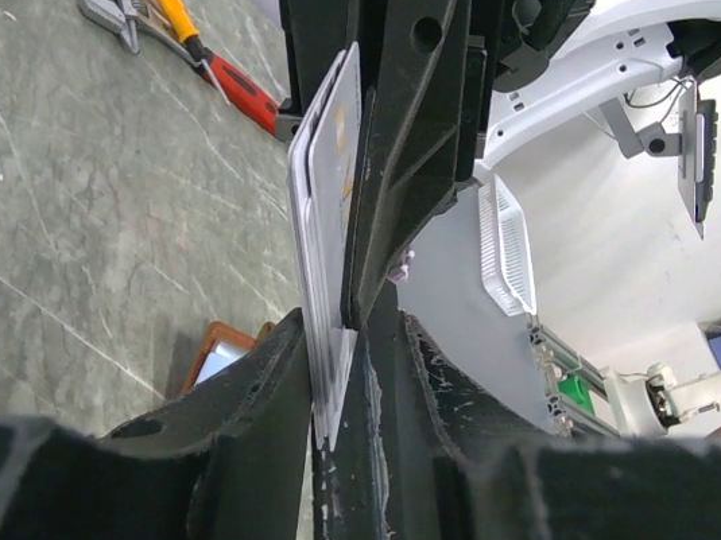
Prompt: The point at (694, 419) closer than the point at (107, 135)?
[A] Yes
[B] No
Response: B

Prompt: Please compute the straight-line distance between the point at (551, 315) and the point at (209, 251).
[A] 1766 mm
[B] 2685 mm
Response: A

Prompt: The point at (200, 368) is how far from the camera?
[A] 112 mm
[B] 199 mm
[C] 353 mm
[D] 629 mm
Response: C

